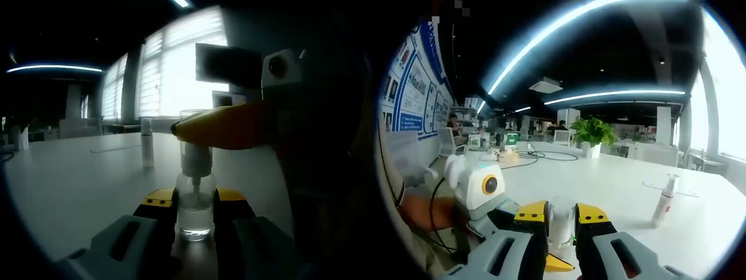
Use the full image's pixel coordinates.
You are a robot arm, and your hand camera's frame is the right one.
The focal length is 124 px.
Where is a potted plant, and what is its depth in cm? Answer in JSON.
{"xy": [593, 133], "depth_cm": 86.3}
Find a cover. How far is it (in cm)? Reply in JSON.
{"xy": [560, 217], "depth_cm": 10.0}
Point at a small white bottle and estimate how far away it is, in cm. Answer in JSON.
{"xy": [664, 198], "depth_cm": 17.4}
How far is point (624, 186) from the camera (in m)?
0.433
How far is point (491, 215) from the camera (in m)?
0.126
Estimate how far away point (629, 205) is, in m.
0.290
